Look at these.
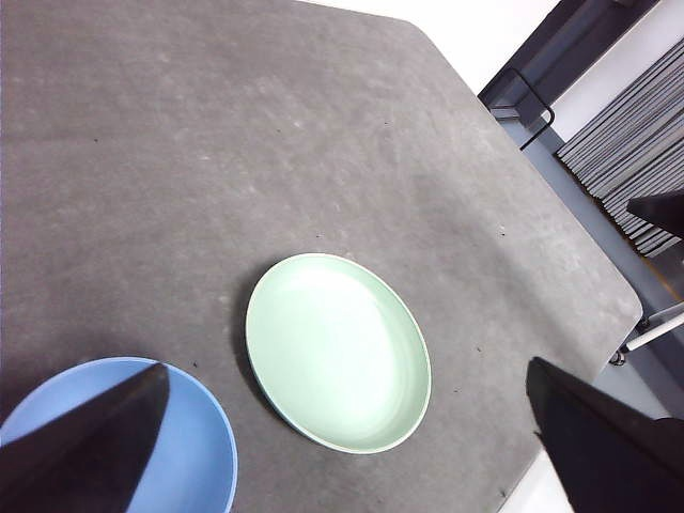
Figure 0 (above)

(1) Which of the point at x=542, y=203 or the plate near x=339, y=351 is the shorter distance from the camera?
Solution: The plate near x=339, y=351
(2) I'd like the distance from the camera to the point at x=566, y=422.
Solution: 4.0 inches
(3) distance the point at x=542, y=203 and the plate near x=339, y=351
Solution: 24.8 inches
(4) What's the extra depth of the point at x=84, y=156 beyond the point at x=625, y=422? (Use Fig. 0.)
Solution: 14.3 inches
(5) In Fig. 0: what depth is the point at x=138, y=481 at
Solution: 4.3 inches
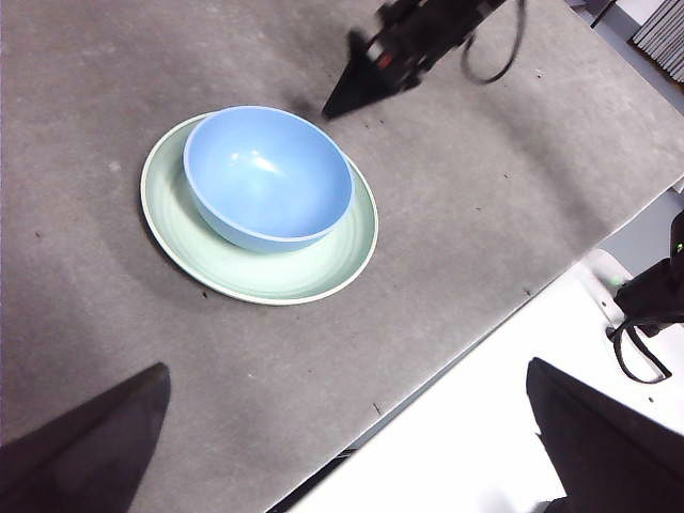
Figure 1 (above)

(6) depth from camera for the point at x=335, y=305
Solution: 16.2 inches
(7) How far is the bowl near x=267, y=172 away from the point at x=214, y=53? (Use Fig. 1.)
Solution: 6.6 inches
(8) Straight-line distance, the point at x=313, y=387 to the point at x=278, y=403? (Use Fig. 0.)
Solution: 1.7 inches
